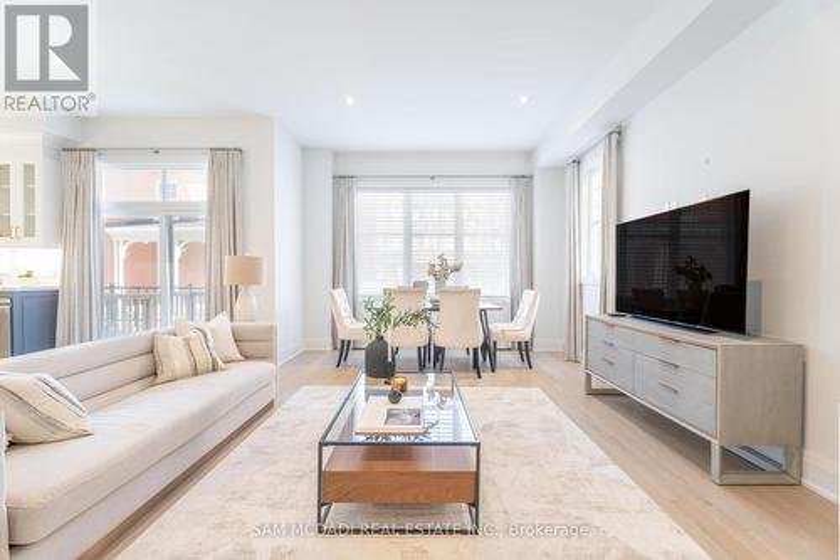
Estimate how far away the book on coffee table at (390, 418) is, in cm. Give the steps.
Endpoints: (354, 425), (425, 425)
Physical span ≈ 36.4 cm
Apparent span = 425 − 354 = 71 px
Focal length ≈ 460 px
Distance = focal length × physical span ÷ apparent span = 460 × 36.4 ÷ 71 = 235.8 cm
